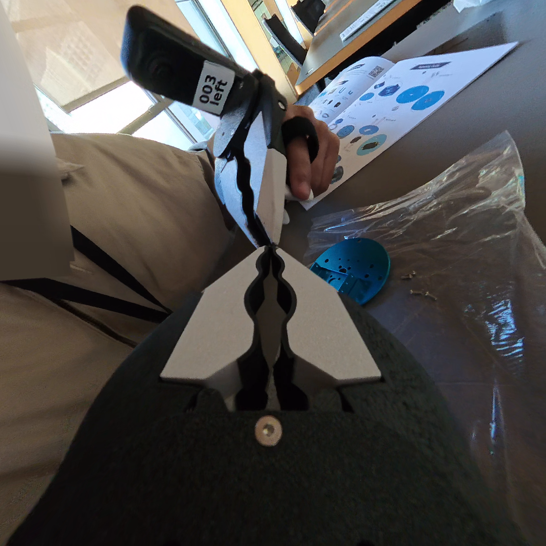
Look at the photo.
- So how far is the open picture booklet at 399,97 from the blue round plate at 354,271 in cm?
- Somewhere around 31.8 cm.
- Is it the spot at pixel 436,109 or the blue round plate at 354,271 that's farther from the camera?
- the spot at pixel 436,109
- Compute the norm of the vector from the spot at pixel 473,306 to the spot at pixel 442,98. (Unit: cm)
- Best guess: 28.6 cm.
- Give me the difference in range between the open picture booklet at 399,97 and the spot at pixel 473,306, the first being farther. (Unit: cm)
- Estimated 20.4 cm.
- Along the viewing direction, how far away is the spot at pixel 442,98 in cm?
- Around 27.9 cm.
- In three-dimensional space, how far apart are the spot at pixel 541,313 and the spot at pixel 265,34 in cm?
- Estimated: 527.9 cm.
